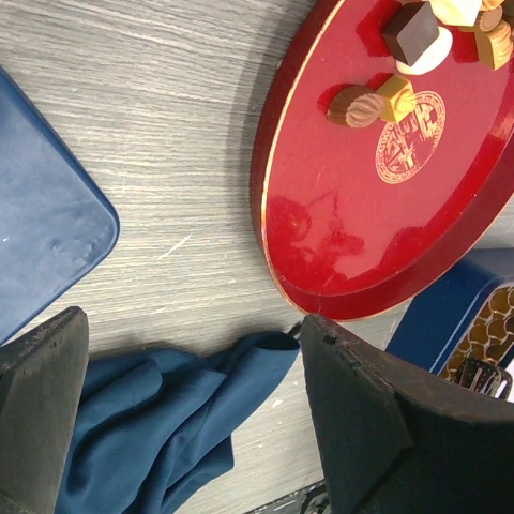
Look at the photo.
As seen in the photo, which lies farther from the camera: the chocolate at (356, 107) or the gold emblem at (409, 138)? -> The gold emblem is further.
Compute the depth of the navy cloth at (167, 401) in camera coordinates. Measure in metres. -> Close to 0.313 meters.
Ignore everything else; how wide is the chocolate at (356, 107)? Measure in metres. -> Around 0.032 meters, I'd say.
Tell me the distance from the camera to the red tray at (378, 198). Measure in metres. -> Somewhere near 0.362 meters.
